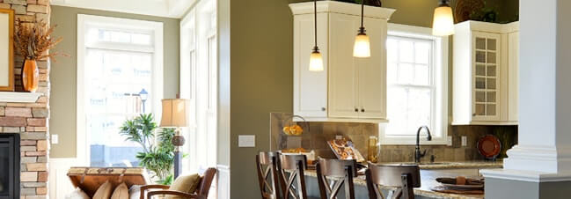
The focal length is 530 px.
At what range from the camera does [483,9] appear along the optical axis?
622cm

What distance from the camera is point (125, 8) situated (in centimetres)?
699

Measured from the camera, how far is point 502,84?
6117 mm

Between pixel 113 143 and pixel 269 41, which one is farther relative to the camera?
pixel 113 143

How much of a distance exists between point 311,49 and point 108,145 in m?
3.43

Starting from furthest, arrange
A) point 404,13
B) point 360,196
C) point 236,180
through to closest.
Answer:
point 404,13
point 236,180
point 360,196

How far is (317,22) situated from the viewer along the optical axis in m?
5.09

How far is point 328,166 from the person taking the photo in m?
3.15

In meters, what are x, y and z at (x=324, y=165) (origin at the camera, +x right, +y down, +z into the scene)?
(0.23, 0.40, 3.20)

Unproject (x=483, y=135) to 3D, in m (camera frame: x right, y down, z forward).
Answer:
(2.39, 0.43, 6.41)

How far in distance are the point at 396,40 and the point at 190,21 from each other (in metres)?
2.65

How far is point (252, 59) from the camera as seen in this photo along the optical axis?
16.6ft

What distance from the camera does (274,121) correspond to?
16.8ft

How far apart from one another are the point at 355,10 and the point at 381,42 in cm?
46

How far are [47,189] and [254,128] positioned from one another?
2.48 m

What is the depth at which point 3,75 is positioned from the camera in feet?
18.0

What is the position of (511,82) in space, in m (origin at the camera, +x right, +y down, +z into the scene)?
(2.58, -0.20, 6.07)

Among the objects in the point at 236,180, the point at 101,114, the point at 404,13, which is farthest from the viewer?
the point at 101,114

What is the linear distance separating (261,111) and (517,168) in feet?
9.44

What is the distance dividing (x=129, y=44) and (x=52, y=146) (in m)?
1.66

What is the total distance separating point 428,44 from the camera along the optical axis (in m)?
6.20

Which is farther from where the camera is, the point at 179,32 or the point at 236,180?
the point at 179,32
